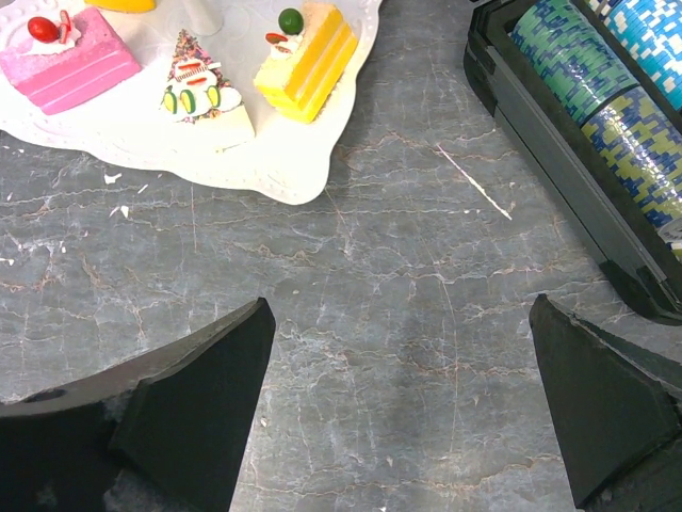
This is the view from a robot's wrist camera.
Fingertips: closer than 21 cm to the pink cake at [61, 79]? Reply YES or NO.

NO

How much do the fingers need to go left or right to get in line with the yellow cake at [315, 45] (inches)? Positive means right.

-2.0

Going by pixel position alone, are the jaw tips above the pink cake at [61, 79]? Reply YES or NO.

NO

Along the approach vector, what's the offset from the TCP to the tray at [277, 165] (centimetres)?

14.0

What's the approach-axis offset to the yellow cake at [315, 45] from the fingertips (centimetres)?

18.6

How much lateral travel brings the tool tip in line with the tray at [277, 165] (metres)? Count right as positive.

-0.077

